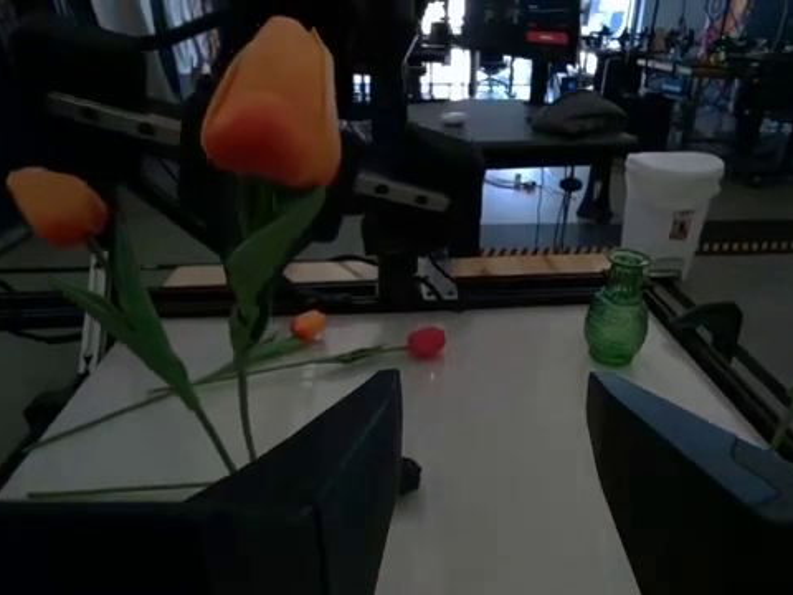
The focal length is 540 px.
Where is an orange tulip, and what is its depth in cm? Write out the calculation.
Position in the image: (270, 124)
Edge pixels: (220, 84), (336, 115)
Size in the image = √((336 − 220)² + (115 − 84)²) = 120 px
Physical size ≈ 2.9 cm
Depth = focal length × physical size / size in the image = 540 × 2.9 / 120 = 13.1 cm
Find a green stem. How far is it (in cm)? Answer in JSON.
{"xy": [156, 486], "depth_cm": 47.0}
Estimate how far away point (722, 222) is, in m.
3.427
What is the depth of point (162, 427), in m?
0.537
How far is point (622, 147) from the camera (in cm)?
114.6
